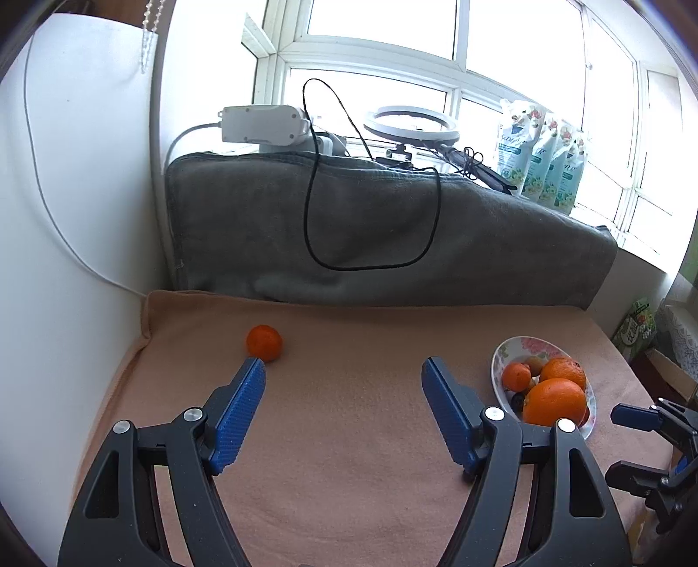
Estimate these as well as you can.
Which is the far one, the spot at x=293, y=129 or the spot at x=234, y=400?
The spot at x=293, y=129
Range to the spot at x=330, y=301 (centimetres)?
~34.9 cm
Next, the distance between the spot at x=552, y=312 and the spot at x=310, y=428. (Unit: centimetres)
~49.2 cm
What distance is the spot at x=310, y=428 from the camera at (centimetres)?
~22.6 cm
ok so the spot at x=552, y=312 and the spot at x=422, y=503, which one is further away from the camera in this shot
The spot at x=552, y=312
please estimate depth for the spot at x=417, y=266
(Unit: centimetres)
~32.8 cm
Find the real distance, not the image one, between the spot at x=417, y=266 and the spot at x=422, y=503. (Unit: centimetres)
~26.6 cm
